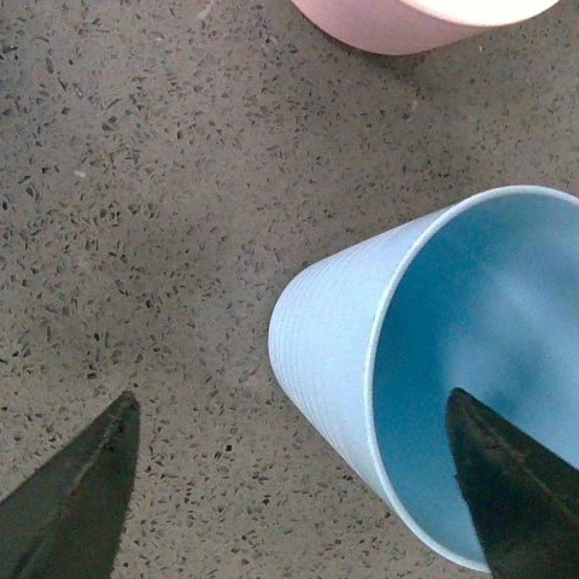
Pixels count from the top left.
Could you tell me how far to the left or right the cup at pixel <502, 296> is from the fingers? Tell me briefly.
Roughly 6.0 centimetres right for the cup at pixel <502, 296>.
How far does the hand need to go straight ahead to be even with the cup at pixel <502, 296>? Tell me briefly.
Approximately 3.9 centimetres.
